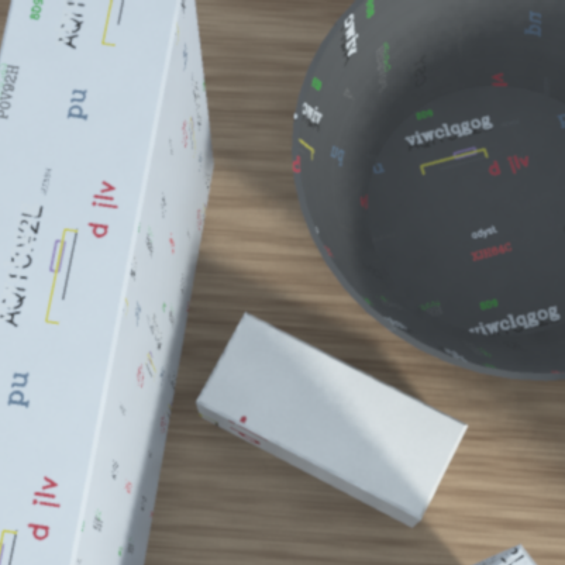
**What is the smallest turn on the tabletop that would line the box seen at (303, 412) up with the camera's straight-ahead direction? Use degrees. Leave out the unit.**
64

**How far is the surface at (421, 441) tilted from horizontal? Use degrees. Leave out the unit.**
0

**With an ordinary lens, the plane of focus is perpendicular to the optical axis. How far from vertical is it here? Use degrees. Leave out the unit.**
73

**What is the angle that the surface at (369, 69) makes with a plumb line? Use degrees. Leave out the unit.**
26

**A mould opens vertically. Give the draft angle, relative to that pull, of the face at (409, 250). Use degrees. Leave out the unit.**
90

